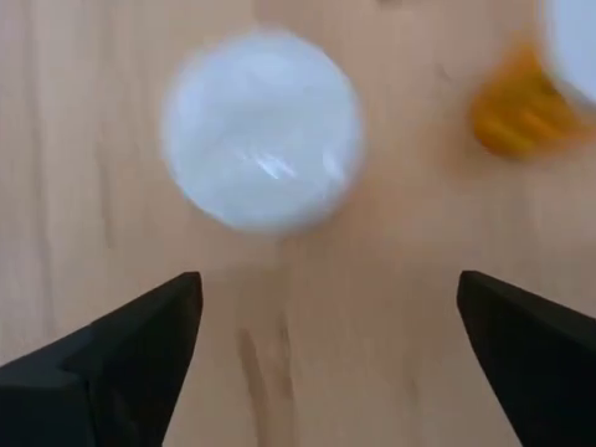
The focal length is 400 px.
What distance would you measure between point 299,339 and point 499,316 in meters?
0.084

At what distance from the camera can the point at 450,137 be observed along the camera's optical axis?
0.507 feet

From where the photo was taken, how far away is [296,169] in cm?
9.2

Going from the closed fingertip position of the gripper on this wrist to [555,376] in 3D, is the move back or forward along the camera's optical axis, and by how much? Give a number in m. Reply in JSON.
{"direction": "back", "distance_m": 0.035}

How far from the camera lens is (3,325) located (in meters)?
0.169

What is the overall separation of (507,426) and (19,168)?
221 millimetres

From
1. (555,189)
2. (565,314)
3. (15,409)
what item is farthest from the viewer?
(555,189)

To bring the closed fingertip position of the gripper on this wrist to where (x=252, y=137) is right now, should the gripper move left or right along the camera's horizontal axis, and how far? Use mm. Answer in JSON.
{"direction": "left", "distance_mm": 22}

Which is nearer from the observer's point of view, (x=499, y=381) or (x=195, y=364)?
(x=499, y=381)

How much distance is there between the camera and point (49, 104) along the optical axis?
171mm

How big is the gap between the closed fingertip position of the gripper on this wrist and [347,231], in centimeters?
5.1

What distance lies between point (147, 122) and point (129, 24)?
1.68 inches

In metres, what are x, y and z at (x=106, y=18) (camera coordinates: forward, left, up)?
(0.170, 0.081, 0.086)

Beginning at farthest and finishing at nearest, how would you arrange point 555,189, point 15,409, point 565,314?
point 555,189, point 565,314, point 15,409

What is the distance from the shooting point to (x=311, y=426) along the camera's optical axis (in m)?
0.156

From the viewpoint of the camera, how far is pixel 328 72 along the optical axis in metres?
0.091

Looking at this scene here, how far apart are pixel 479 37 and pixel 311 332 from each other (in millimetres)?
131

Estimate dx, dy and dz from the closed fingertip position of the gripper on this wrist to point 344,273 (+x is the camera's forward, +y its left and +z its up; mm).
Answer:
(48, -6, -1)

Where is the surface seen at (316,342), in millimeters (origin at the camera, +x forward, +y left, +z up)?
(157, -7, -46)

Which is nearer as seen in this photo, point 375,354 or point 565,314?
point 565,314

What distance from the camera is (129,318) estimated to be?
7.6 cm

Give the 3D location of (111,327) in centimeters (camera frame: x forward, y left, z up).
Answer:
(7.3, 3.4, -1.9)

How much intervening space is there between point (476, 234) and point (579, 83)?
73 mm

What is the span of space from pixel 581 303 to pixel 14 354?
8.90 inches

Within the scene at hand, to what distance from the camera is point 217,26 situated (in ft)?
0.540

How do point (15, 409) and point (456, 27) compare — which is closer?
point (15, 409)

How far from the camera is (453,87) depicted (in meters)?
0.155
